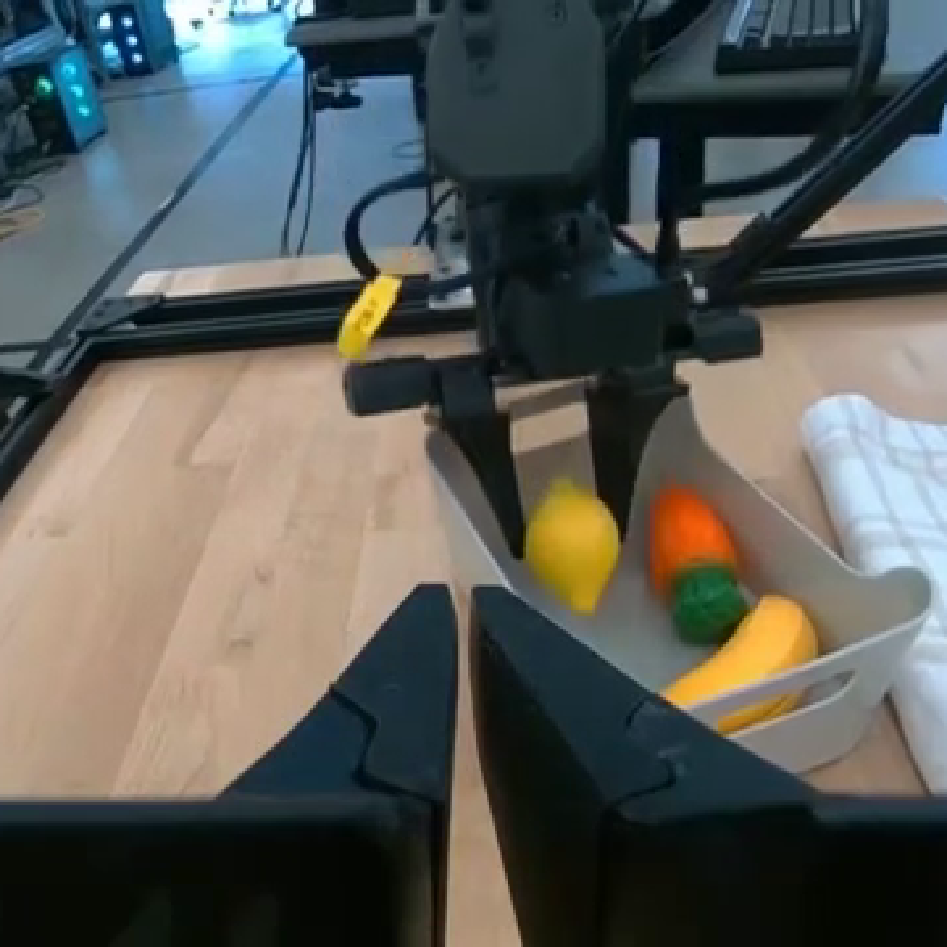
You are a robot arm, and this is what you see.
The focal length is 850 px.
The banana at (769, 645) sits 33.6 centimeters from the camera.
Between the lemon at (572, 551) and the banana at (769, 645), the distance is 8.7 centimeters.
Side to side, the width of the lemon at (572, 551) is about 4.2 centimeters.
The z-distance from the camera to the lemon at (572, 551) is 37.2 centimeters.
